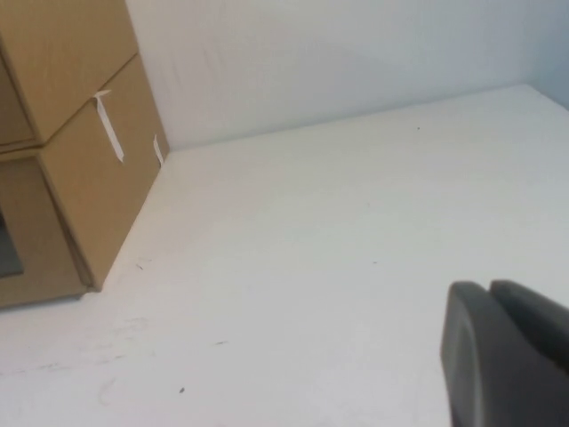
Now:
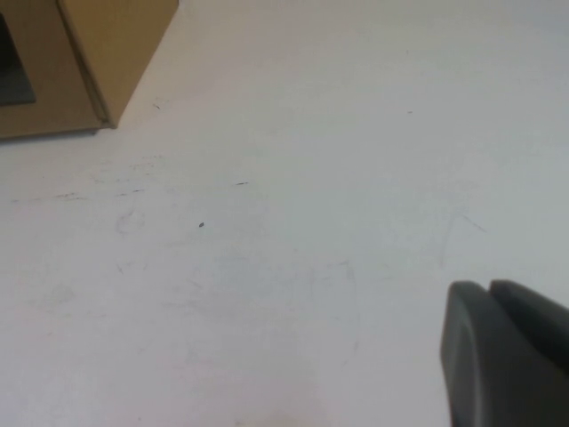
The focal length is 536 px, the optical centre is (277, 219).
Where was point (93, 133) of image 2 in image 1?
[78, 298]
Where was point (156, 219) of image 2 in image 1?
[136, 386]
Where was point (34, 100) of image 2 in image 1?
[22, 272]
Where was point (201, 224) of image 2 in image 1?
[181, 390]
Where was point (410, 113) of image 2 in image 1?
[375, 262]
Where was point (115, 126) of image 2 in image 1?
[99, 290]
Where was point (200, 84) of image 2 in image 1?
[181, 242]
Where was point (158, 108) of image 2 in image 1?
[141, 268]
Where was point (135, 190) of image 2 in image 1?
[117, 356]
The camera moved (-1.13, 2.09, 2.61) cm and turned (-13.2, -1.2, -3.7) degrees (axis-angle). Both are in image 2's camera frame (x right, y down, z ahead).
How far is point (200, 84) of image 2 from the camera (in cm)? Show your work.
In image 1: (181, 242)
Lens distortion: small
Without the rotation = (181, 242) rotated by (13.2, 1.2, 3.7) degrees = (194, 111)
Parallax in y = 111 - 84 = 27 px
Pixels from centre = 111 - 219 = -108 px
Depth = (focal length * move down - pixels from centre * move ahead) / parallax = (536 * 2.09 - (-108) * 2.61) / 27 = (1120.24 - (-281.88)) / 27 = 1402.12 / 27 = 51.9 cm
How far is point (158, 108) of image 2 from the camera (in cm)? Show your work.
In image 1: (141, 268)
Lens distortion: small
Without the rotation = (141, 268) rotated by (13.2, 1.2, 3.7) degrees = (153, 135)
Parallax in y = 135 - 108 = 27 px
Pixels from centre = 135 - 219 = -84 px
Depth = (focal length * move down - pixels from centre * move ahead) / parallax = (536 * 2.09 - (-84) * 2.61) / 27 = (1120.24 - (-219.24)) / 27 = 1339.48 / 27 = 49.6 cm
